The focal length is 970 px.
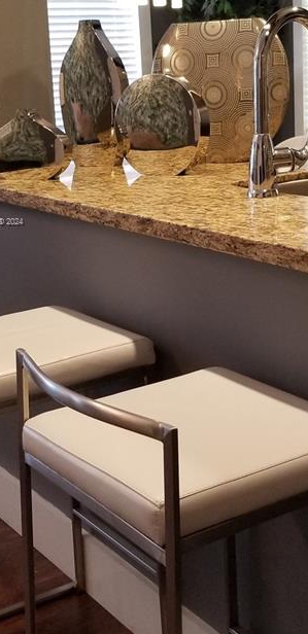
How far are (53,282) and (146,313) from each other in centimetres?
47

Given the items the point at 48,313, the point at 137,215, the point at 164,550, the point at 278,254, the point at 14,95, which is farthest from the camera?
the point at 14,95

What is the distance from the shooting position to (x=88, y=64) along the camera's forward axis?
246cm

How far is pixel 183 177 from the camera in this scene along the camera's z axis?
2312mm

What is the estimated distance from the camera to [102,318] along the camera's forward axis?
2.21 m

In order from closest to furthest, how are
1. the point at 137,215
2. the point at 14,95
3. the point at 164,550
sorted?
the point at 164,550
the point at 137,215
the point at 14,95

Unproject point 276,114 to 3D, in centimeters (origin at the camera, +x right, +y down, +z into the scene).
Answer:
(31, -52, 244)

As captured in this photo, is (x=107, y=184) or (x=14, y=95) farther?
(x=14, y=95)

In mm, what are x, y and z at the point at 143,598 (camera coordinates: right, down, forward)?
(-20, 585, 2106)

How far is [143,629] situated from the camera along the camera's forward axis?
2.13 metres

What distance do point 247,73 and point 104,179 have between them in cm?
46

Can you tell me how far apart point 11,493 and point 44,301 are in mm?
566

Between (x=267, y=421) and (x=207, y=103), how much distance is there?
4.22 feet

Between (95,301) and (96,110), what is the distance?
1.77ft

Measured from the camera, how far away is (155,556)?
1226mm

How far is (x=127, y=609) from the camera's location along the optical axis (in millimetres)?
2189

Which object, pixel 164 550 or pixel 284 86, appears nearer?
pixel 164 550

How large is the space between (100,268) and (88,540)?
2.07 feet

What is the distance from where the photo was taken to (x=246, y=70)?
8.06ft

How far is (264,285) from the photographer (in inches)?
63.4

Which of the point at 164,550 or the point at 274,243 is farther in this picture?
the point at 274,243

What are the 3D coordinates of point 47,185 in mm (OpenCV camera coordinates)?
(-255, -316, 2339)

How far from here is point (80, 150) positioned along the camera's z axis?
2548mm
